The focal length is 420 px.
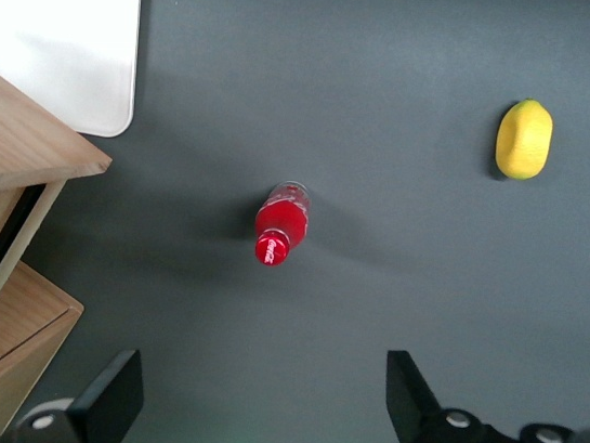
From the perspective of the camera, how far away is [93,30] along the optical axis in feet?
1.605

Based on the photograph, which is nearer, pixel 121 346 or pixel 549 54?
pixel 549 54

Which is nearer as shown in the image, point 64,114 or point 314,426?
point 64,114

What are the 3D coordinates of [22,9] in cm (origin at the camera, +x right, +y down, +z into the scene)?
(-33.0, -25.7, 48.8)

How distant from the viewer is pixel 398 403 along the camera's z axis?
0.404ft

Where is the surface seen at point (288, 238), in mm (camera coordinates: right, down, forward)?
(-6, 15, 363)

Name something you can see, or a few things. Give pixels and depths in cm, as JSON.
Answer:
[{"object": "red bottle", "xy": [282, 222], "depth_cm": 38.3}, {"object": "lemon", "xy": [524, 141], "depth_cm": 44.3}, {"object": "cream tray", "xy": [53, 30], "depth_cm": 49.2}]

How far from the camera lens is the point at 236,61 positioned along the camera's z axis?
1.603 feet

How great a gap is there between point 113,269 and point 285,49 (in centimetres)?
37.0

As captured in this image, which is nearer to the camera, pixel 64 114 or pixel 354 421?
pixel 64 114

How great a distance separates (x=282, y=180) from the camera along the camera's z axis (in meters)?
0.521

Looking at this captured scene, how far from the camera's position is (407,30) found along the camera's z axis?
46.8 centimetres

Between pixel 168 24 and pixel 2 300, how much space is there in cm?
39.5

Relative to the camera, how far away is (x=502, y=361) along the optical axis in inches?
22.20

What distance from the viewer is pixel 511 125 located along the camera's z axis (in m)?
0.461

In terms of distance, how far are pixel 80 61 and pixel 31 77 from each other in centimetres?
6.9

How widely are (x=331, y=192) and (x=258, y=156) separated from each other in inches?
4.00

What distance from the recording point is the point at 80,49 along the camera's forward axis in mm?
496
